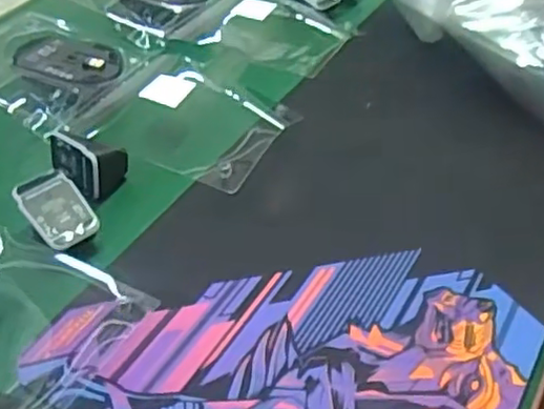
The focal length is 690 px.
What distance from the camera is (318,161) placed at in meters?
0.63

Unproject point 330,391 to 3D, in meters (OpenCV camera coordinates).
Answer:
(0.038, 0.122, 0.453)

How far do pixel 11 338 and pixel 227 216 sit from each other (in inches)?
7.90

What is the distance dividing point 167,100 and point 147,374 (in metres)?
0.27

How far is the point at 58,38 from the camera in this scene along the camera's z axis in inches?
28.63

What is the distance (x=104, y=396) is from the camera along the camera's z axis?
1.456 feet

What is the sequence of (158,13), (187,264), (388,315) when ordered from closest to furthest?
1. (388,315)
2. (187,264)
3. (158,13)

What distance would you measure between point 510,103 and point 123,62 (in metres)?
0.39

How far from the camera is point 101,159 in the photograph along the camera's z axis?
0.58m

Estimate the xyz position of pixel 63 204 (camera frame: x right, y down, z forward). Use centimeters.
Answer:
(-16.4, 0.0, 54.4)

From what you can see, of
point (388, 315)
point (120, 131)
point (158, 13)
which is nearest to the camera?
point (388, 315)

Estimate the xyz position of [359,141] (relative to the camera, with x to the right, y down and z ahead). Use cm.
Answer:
(8.3, -5.9, 65.1)

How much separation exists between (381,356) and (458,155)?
0.830 feet

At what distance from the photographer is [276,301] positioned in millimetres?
505

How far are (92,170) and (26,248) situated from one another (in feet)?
0.30

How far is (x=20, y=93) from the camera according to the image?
65.8 cm

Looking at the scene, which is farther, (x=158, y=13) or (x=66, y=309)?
(x=158, y=13)

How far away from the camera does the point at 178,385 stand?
45.4 cm

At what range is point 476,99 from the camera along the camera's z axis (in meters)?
0.70

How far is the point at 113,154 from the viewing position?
0.59 meters

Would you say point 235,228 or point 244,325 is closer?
point 244,325

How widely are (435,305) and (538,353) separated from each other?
7.5 centimetres
